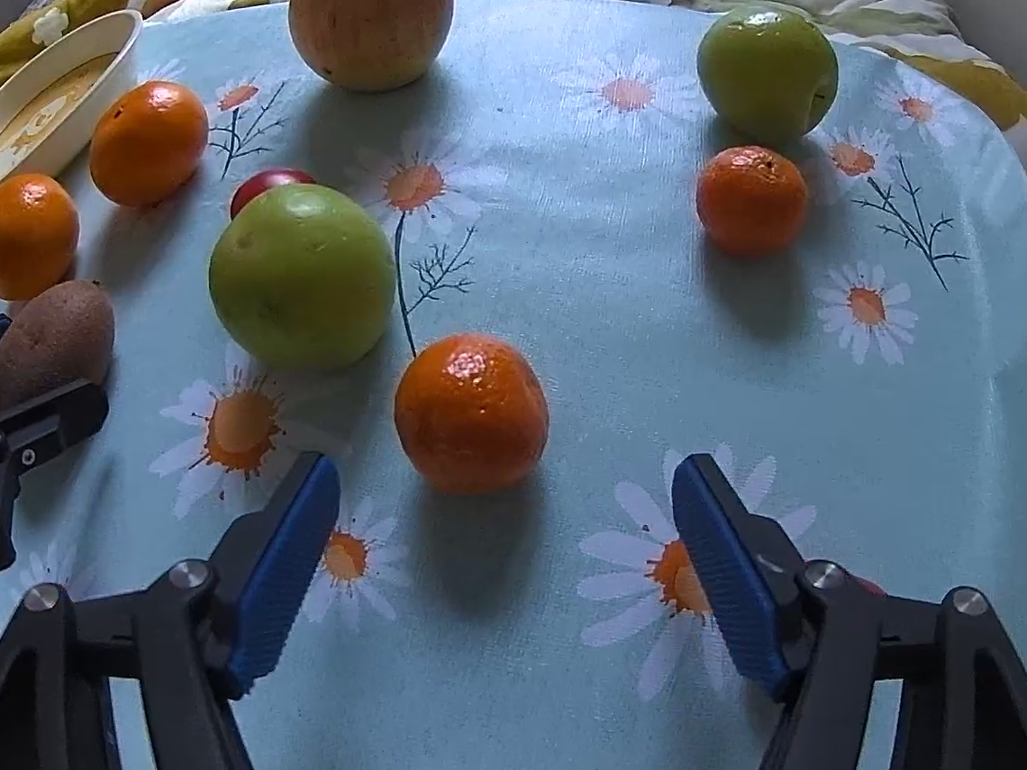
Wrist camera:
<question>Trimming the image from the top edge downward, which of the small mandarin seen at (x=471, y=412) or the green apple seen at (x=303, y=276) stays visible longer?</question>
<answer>The small mandarin.</answer>
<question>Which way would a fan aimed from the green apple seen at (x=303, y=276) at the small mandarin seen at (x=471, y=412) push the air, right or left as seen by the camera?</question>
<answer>Right.</answer>
